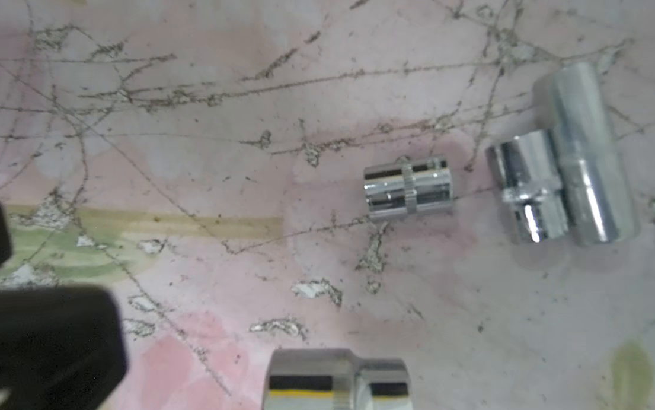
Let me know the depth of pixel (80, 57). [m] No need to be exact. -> In camera coordinates, pixel (80, 57) has a depth of 0.16 m.
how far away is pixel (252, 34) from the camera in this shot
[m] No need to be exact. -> The z-distance from the camera to pixel (252, 34) is 0.14 m.
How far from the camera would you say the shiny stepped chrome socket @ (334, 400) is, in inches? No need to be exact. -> The distance from the camera to the shiny stepped chrome socket @ (334, 400) is 3 in.
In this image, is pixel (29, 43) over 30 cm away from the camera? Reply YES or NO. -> NO
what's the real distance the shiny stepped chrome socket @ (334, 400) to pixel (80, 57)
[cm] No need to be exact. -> A straight line from the shiny stepped chrome socket @ (334, 400) to pixel (80, 57) would be 15 cm long.
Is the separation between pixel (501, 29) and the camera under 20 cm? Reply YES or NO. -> YES
